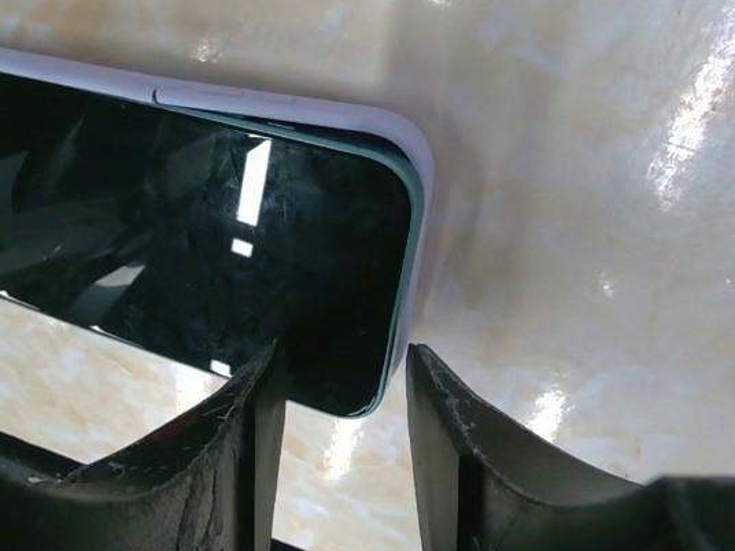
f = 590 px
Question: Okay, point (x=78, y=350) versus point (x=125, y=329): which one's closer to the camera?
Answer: point (x=125, y=329)

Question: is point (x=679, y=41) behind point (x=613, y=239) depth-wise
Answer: no

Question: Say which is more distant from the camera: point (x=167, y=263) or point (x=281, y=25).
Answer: point (x=167, y=263)

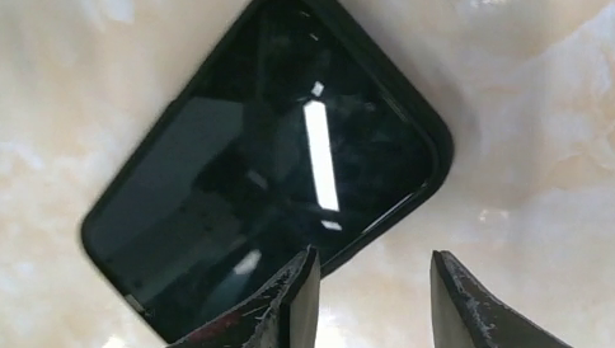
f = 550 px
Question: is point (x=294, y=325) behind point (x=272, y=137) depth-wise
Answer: no

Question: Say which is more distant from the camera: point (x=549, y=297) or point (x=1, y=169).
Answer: point (x=1, y=169)

